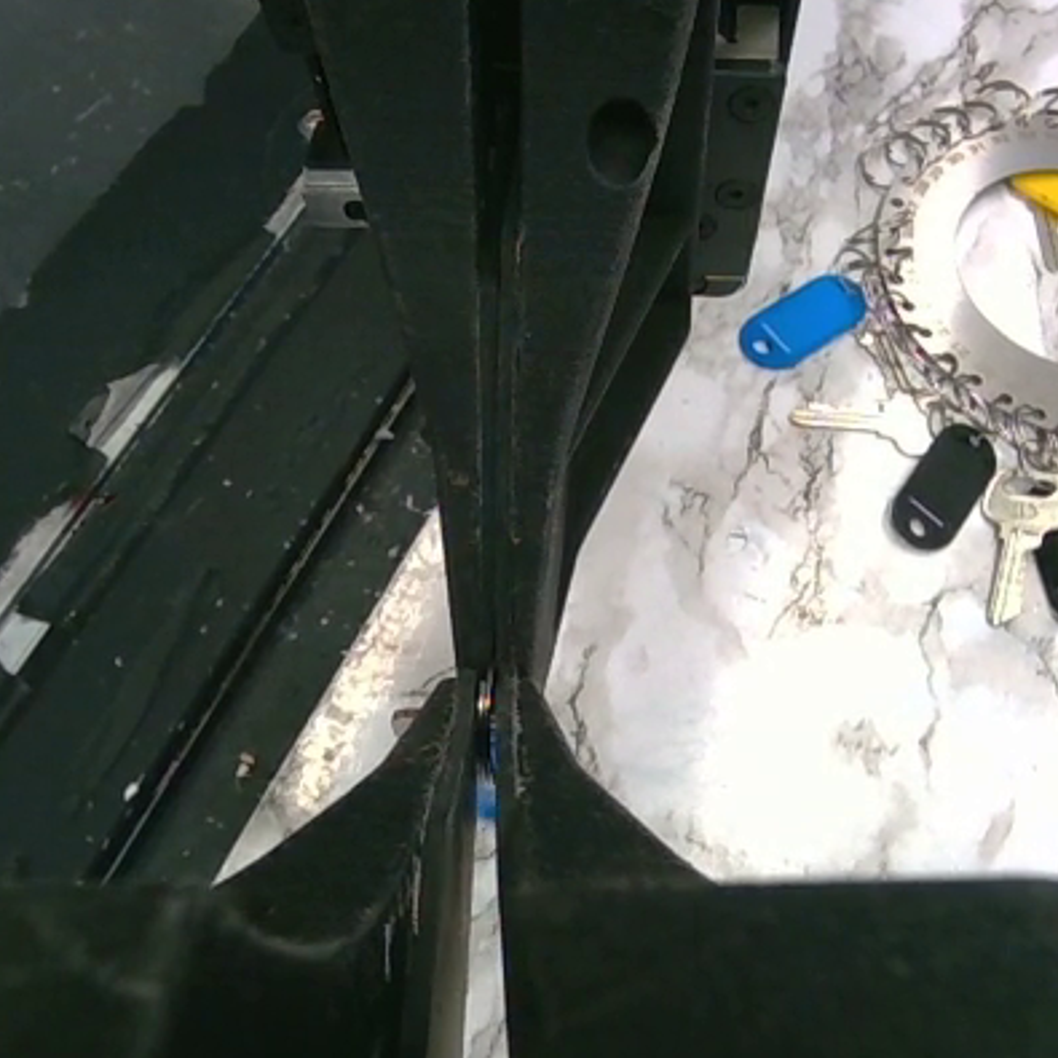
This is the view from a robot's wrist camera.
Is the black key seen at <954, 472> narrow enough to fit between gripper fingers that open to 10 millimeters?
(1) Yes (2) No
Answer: (2) No
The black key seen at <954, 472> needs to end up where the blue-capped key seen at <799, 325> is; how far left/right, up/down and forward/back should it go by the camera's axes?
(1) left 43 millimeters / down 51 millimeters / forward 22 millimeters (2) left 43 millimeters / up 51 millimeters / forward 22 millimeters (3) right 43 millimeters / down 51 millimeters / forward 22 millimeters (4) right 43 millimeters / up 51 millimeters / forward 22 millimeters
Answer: (2) left 43 millimeters / up 51 millimeters / forward 22 millimeters
